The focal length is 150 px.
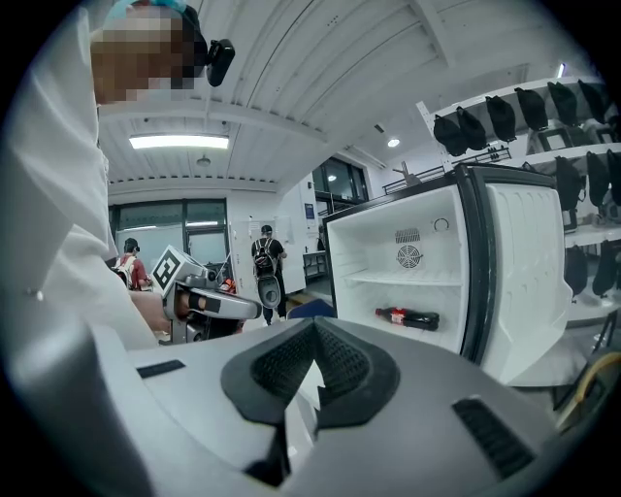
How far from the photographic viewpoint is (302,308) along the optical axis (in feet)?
2.77

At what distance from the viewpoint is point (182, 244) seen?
7.737 feet

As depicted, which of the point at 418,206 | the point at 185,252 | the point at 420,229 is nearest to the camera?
the point at 418,206

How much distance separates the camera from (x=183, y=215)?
2.42m

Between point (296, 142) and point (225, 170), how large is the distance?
1.48m

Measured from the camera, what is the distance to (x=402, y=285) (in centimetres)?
48.9

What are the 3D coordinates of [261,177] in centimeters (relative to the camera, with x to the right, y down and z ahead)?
(-113.0, -154.1, 298.1)

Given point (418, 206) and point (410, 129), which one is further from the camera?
point (410, 129)

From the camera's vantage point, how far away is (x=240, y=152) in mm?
2034

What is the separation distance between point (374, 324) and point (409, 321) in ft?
0.44

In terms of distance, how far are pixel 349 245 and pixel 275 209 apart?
316.8 cm

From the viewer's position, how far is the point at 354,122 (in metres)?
1.59

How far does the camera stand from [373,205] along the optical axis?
0.35 meters

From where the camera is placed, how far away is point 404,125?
3384 mm

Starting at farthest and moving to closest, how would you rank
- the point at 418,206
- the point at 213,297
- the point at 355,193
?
1. the point at 355,193
2. the point at 418,206
3. the point at 213,297

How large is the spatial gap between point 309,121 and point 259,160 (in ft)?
3.83

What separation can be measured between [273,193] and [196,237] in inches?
78.23

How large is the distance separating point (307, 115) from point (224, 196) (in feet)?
7.87

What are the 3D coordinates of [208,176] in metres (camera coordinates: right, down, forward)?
(-2.091, -1.414, 2.415)

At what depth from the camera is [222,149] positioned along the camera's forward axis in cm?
184.0

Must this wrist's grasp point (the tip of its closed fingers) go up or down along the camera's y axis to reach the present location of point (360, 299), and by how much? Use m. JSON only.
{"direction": "down", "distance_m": 0.156}

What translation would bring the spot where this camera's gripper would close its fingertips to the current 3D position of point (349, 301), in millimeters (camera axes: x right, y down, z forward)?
(144, 149, 409)

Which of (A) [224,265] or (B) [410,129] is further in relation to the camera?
(B) [410,129]

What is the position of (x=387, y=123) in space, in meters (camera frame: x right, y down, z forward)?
(2.297, -3.771, 3.427)

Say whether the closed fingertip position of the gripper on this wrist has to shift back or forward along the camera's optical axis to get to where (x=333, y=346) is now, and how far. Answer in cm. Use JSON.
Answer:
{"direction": "back", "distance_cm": 2.5}

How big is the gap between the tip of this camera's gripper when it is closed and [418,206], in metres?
0.37

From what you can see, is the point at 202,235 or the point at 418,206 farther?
the point at 202,235
